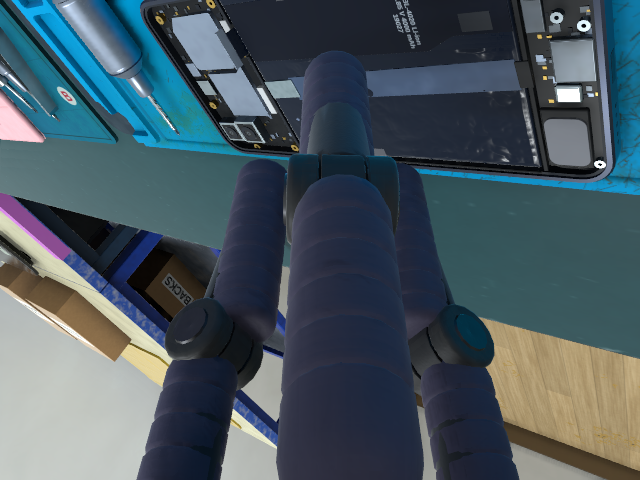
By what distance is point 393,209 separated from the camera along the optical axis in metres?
0.078

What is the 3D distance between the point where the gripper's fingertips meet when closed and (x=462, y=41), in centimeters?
5.1

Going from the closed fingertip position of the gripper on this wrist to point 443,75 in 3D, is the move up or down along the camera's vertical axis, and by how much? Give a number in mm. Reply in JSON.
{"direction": "up", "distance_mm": 31}

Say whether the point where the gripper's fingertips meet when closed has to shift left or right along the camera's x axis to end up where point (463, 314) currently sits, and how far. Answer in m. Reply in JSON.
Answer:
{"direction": "right", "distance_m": 0.026}

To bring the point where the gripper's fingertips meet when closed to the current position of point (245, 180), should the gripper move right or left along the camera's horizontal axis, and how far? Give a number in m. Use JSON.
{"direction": "left", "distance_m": 0.021}

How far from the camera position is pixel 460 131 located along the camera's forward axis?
167 millimetres

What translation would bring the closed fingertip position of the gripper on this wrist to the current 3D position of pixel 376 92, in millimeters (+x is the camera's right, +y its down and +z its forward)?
(15, -31, 42)

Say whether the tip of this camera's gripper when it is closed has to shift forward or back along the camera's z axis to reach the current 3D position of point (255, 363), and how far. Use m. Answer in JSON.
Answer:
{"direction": "back", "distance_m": 0.018}

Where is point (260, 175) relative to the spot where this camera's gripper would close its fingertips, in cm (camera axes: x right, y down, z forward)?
(-1.7, -0.2, 0.5)

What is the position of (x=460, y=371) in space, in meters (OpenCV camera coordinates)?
(0.026, 0.024, 0.104)

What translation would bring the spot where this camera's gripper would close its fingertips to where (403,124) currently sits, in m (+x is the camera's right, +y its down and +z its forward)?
(0.024, -0.023, 0.047)

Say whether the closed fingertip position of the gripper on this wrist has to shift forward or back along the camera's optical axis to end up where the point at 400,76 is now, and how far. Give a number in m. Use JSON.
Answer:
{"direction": "forward", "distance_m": 0.032}

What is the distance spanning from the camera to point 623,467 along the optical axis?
2.266 metres

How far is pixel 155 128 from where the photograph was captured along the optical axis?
284mm

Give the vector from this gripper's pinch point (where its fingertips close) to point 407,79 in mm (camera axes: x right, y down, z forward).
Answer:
(23, -32, 31)

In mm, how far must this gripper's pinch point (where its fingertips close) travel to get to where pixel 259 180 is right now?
18

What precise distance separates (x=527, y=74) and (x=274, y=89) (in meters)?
0.090

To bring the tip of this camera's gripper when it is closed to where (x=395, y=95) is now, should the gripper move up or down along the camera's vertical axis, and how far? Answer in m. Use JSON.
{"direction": "up", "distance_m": 0.030}
